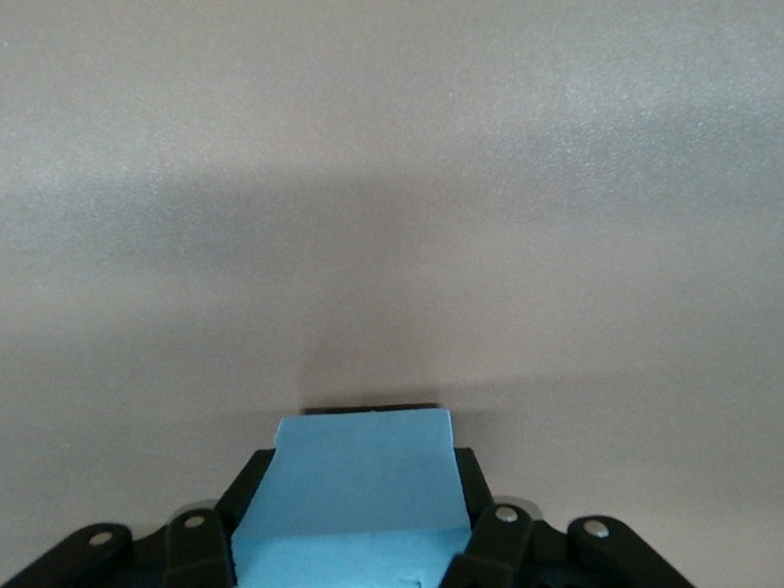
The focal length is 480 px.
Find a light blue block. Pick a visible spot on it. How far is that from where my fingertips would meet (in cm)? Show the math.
Where the fingertips would meet: pixel (363, 468), depth ≈ 16.4 cm
Light blue block: pixel (358, 505), depth ≈ 12.1 cm
Ahead = object depth − fingertip depth = 12.1 − 16.4 = -4.3 cm
Right of the fingertips ≈ 0.1 cm
Down from the fingertips ≈ -0.6 cm
Total distance = √(ahead² + right² + down²) = √((-4.3)² + 0.1² + (-0.6)²) = 4.3 cm
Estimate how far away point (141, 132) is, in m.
0.15
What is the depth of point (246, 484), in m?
0.13
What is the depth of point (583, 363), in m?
0.17
